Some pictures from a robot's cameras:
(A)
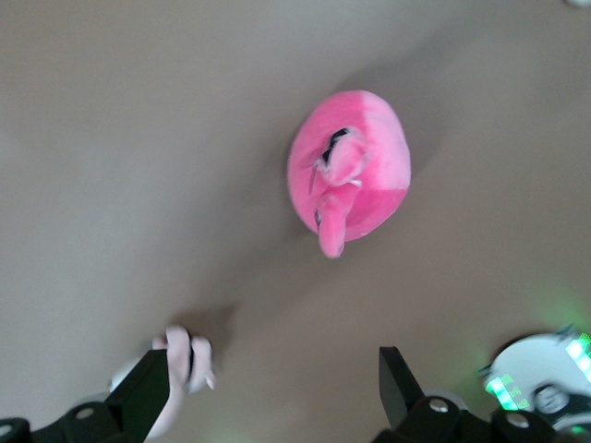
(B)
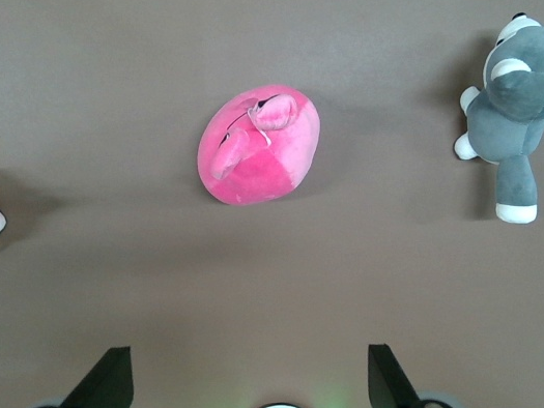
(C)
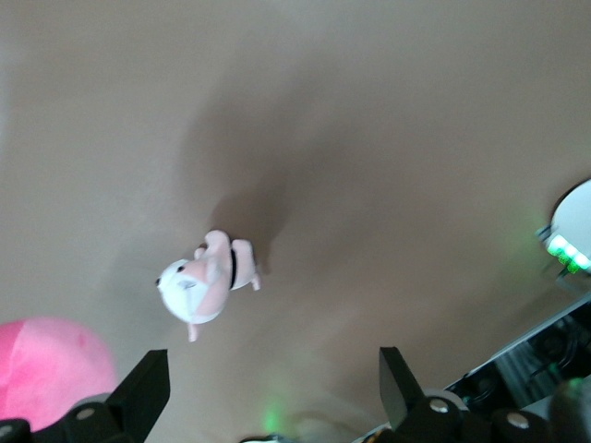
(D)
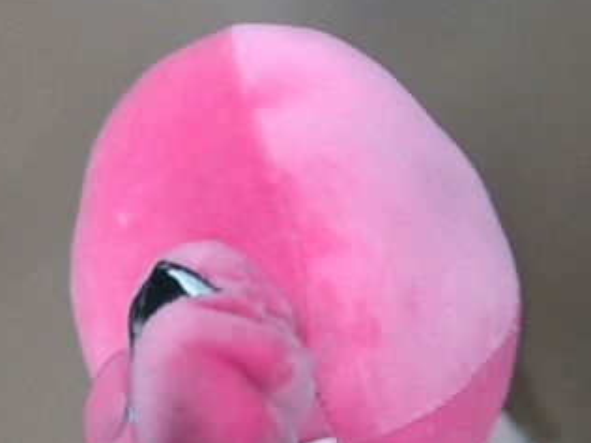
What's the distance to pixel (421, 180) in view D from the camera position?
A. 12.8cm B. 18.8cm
B
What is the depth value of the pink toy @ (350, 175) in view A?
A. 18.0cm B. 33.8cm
B
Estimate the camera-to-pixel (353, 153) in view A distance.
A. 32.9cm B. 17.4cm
A
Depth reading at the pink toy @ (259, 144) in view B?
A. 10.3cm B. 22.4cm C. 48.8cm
C
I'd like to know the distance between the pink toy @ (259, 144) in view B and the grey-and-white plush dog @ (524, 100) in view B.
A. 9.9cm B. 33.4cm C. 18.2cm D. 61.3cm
B
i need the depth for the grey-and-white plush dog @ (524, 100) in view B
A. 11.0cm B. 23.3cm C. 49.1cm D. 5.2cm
C
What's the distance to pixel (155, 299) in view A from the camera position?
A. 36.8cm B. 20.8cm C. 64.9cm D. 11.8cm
C
